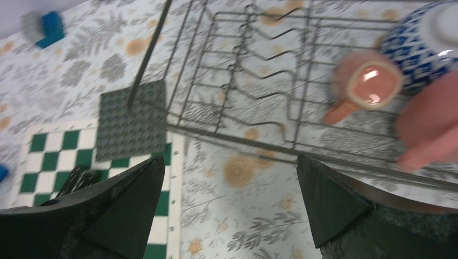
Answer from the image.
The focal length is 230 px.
Operator: Turn the image a quarter turn anticlockwise: which of the salmon-pink patterned mug at pixel (366, 83) or the pink mug at pixel (426, 122) is then nearer the right-hand edge?
Robot: The pink mug
Operator: Which of left or right would make the claim 'the pink mug at pixel (426, 122) isn't on the gripper's ___' a lie, judging by the camera view?
Robot: Right
Operator: Swinging the camera to the left, is the blue-and-white bowl at pixel (420, 42) lost from view later or earlier than the middle of the current shot?
Robot: Earlier
Operator: Is the blue-and-white bowl at pixel (420, 42) more or less of a hazard to an arm working on the right side of the view than to one on the left?
Robot: More
